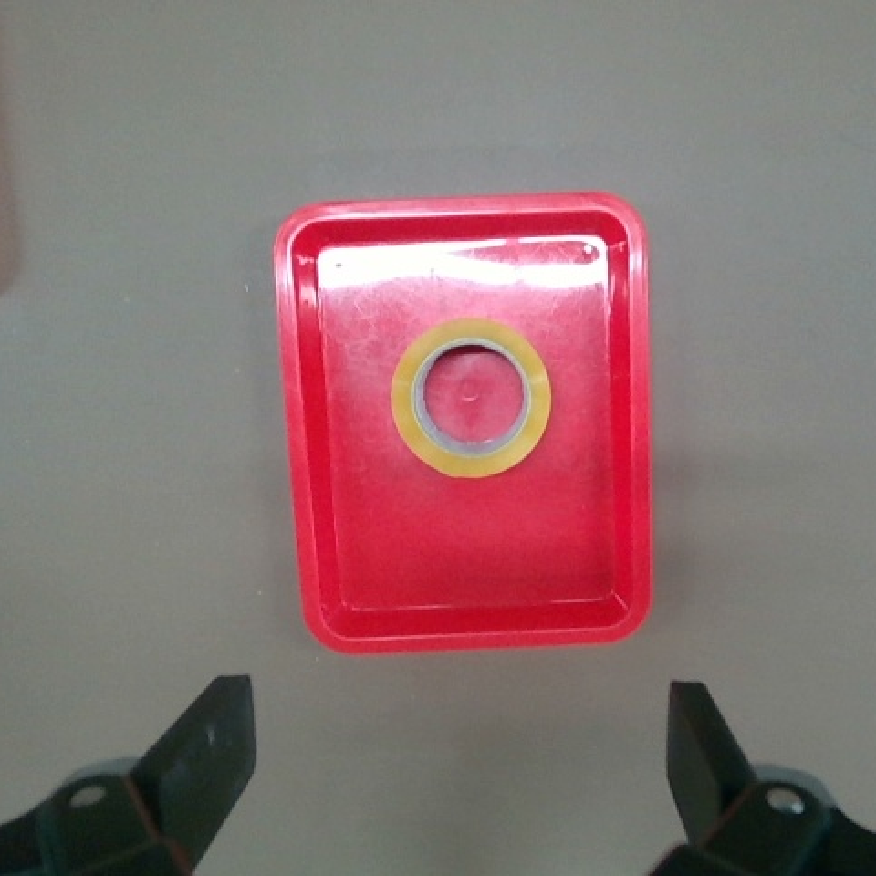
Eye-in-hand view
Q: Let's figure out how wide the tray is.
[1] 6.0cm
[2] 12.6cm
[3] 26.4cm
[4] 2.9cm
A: 3
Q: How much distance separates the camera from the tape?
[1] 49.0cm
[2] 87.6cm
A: 1
